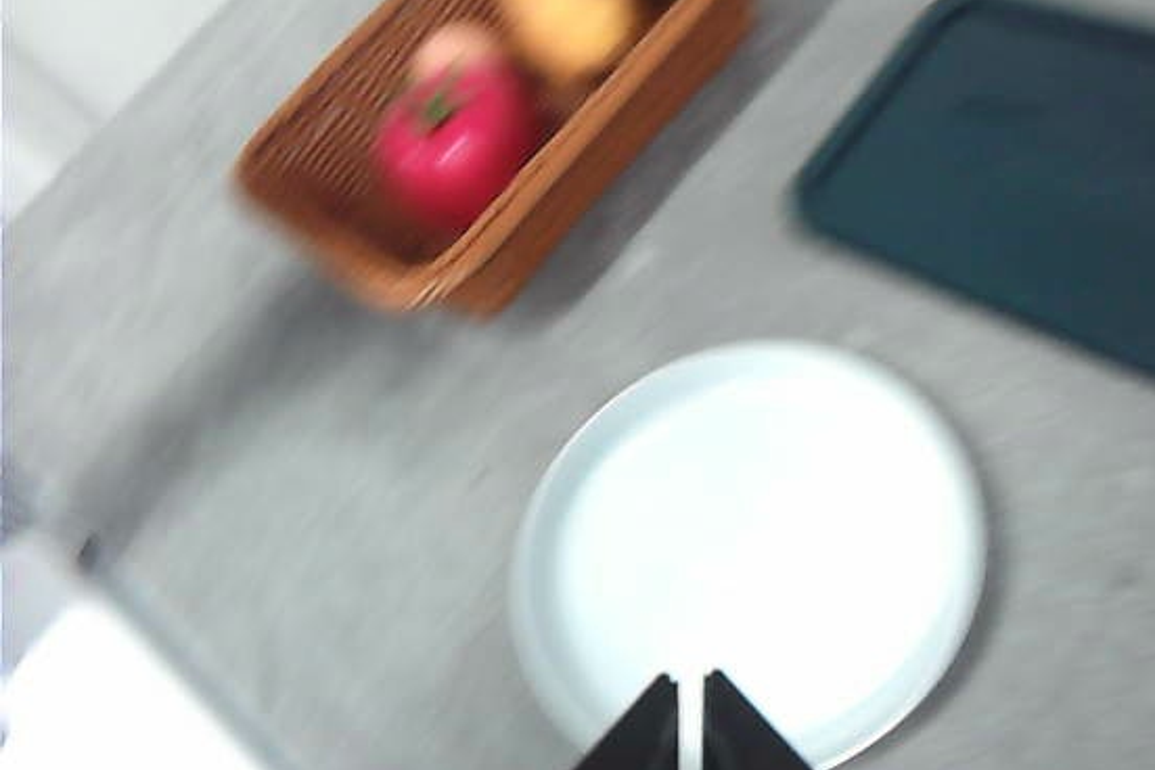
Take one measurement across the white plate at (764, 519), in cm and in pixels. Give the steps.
Actual size ≈ 18.9 cm
Edge pixels: (512, 603), (982, 521)
Apparent size = √((982 − 512)² + (603 − 521)²) = 477 px
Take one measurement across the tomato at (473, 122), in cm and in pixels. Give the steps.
Actual size ≈ 8.9 cm
Edge pixels: (398, 198), (519, 77)
Apparent size = √((519 − 398)² + (198 − 77)²) = 171 px
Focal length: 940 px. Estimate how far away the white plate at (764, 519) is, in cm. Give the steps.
Depth = focal length × actual size / apparent size = 940 × 18.9 / 477 = 37.2 cm
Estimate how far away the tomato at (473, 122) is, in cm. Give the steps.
Depth = focal length × actual size / apparent size = 940 × 8.9 / 171 = 48.9 cm
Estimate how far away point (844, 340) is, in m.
0.42
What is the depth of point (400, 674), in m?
0.41
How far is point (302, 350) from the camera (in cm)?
52.6
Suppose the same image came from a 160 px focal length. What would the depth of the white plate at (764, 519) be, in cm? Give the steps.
Depth = focal length × actual size / apparent size = 160 × 18.9 / 477 = 6.3 cm
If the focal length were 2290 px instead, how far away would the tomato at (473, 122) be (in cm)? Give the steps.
Depth = focal length × actual size / apparent size = 2290 × 8.9 / 171 = 119.2 cm
